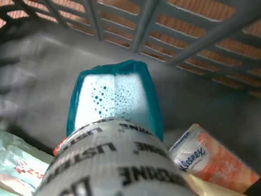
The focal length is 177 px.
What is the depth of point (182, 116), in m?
0.188
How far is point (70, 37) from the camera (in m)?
0.187
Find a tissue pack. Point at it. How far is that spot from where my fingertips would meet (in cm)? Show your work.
Where the fingertips would meet: at (109, 160), depth ~ 9.5 cm
Tissue pack: at (216, 160), depth ~ 16.4 cm
Ahead = object depth - fingertip depth = 16.4 - 9.5 = 6.9 cm
Right of the fingertips ~ 9.9 cm
Down from the fingertips ~ 2.5 cm
Total distance = sqrt(ahead**2 + right**2 + down**2) = sqrt(6.9**2 + 9.9**2 + 2.5**2) = 12.3 cm
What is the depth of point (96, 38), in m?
0.174
